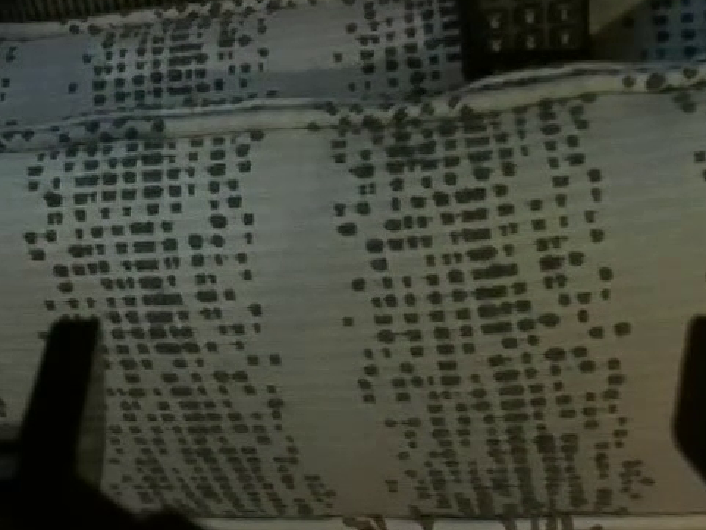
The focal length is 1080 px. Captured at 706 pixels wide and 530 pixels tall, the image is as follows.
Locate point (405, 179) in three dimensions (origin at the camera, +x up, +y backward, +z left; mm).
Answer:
(30, -377, -17)

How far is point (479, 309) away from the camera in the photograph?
0.392 meters

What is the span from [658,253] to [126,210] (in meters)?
0.183

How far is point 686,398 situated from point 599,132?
218mm

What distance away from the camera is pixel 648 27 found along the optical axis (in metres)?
0.436

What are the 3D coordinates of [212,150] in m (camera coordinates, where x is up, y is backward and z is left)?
(0.042, -0.390, 0.052)

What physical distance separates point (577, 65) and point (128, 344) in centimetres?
19.3

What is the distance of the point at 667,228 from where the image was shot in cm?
36.7

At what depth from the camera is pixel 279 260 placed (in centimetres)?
38.8

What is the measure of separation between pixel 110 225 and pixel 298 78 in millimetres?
112

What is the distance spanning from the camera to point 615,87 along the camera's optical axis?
38.2cm

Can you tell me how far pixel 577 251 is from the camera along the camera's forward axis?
0.377 metres

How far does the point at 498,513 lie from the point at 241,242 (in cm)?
15.9

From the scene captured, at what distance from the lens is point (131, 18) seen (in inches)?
18.81

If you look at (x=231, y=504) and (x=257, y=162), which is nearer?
(x=257, y=162)

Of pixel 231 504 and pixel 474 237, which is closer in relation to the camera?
pixel 474 237

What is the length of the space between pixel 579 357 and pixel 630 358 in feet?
0.056

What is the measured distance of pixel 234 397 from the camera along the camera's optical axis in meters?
0.420

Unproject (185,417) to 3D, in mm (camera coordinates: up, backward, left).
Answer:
(-61, -428, 67)

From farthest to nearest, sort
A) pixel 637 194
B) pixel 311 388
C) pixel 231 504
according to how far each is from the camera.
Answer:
pixel 231 504 > pixel 311 388 > pixel 637 194

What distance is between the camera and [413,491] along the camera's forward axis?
0.449 m

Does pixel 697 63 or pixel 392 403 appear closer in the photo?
pixel 697 63

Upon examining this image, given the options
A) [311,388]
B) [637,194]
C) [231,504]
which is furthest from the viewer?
[231,504]
